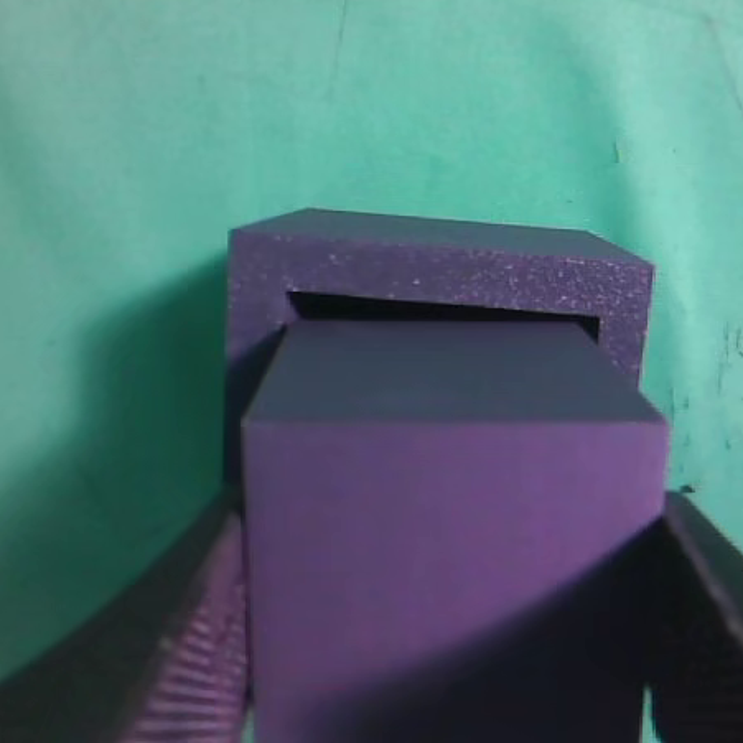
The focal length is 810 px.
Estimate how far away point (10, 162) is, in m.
0.230
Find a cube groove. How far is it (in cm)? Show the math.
Location: (437, 312)
Endpoints: (294, 305), (598, 328)
Size in the image = √((598 - 294)² + (328 - 305)²) = 305 px
Physical size ≈ 6.0 cm
Distance = focal length · physical size / size in the image = 810 · 6.0 / 305 = 15.9 cm
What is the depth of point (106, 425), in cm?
24.3
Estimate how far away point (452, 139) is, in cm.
22.7
